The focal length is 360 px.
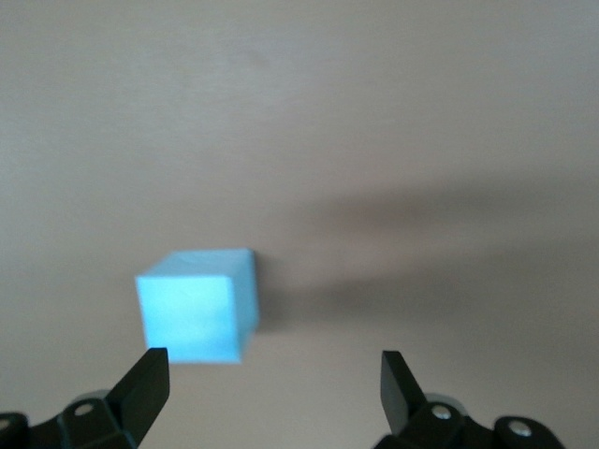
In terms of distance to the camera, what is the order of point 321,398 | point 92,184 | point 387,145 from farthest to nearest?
point 321,398 > point 92,184 > point 387,145

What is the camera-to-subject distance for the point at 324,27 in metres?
0.239

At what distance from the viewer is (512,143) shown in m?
0.246

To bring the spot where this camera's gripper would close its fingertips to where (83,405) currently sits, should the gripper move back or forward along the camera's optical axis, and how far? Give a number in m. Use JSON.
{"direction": "back", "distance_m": 0.058}

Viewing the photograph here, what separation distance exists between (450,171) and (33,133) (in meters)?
0.307

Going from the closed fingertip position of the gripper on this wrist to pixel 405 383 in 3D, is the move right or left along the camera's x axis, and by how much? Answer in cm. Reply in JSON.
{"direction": "right", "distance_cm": 4.6}

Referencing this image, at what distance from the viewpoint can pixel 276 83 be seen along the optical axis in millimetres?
249

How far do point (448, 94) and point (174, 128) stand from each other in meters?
0.193

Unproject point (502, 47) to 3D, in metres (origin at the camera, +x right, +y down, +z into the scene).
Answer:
(0.131, -0.117, 0.234)

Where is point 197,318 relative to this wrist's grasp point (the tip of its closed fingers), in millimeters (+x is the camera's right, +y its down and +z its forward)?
(-50, -6, 48)

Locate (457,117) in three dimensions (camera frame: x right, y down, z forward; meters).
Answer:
(0.106, -0.074, 0.245)

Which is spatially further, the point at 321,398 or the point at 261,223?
the point at 321,398

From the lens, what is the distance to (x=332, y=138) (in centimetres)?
25.4

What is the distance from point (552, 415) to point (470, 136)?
0.234 metres

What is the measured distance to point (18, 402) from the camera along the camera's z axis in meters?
0.321

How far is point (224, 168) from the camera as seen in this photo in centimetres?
26.4

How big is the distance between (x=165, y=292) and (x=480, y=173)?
222 millimetres

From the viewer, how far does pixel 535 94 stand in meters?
0.239

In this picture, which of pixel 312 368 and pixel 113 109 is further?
pixel 312 368

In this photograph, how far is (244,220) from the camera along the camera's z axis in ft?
0.890

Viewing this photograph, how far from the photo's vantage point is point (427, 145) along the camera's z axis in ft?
0.823

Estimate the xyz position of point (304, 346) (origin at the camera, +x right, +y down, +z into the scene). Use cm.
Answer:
(0.2, 9.7, 29.0)

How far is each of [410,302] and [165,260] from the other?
185 millimetres

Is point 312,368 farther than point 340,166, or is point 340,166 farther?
point 312,368

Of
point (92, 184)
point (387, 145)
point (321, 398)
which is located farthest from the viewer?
point (321, 398)

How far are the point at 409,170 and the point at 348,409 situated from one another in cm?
20.0

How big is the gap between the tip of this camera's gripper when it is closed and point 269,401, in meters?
0.166
